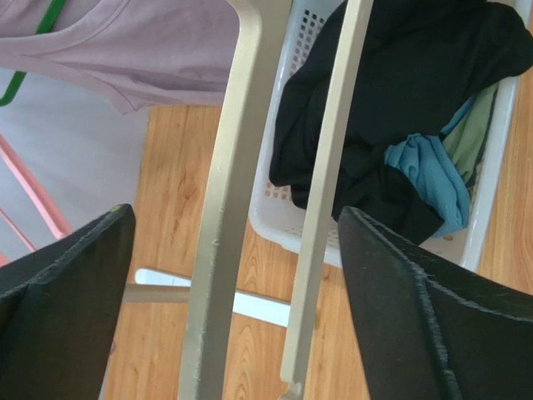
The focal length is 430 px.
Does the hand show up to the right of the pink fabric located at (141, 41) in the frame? yes
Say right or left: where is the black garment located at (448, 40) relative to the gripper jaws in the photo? right
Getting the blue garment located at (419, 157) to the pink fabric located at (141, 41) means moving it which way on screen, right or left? left
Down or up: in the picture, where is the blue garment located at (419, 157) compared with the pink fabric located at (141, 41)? down
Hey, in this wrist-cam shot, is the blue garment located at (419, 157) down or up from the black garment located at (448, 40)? down
